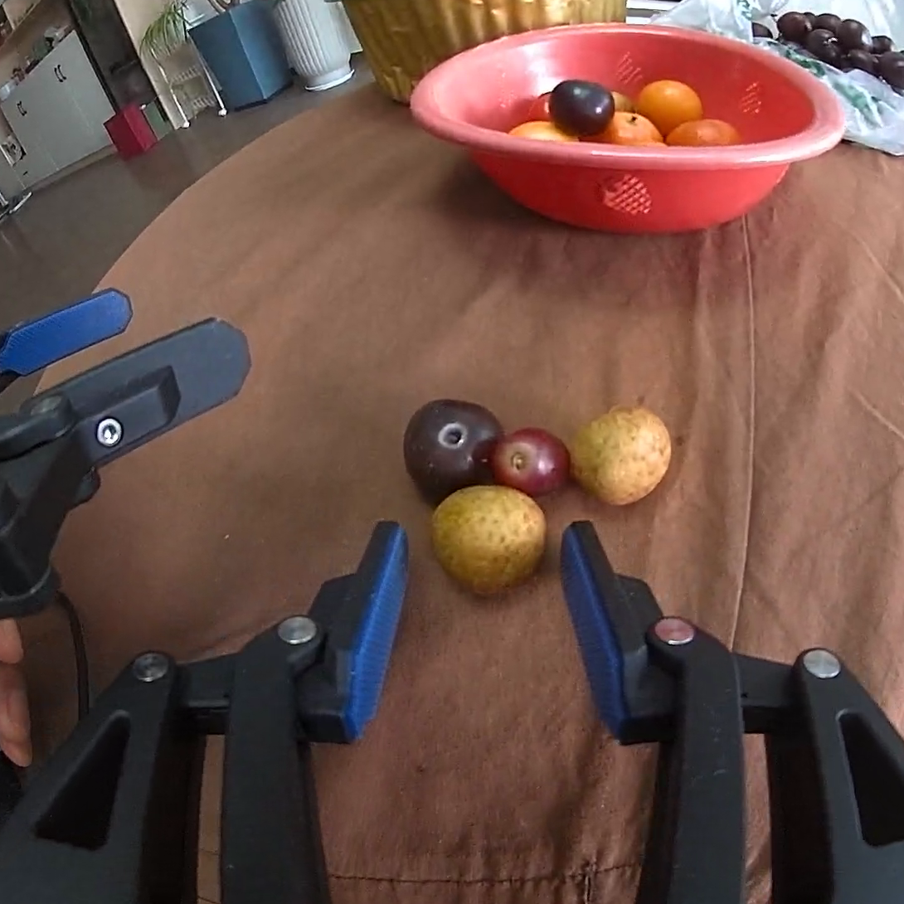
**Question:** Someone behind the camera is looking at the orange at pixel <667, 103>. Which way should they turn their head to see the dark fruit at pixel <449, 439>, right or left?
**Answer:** Left.

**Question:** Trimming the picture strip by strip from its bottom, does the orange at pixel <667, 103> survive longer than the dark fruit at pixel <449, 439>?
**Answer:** Yes.

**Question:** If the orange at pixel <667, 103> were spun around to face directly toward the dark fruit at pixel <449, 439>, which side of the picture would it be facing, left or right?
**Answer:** Left.

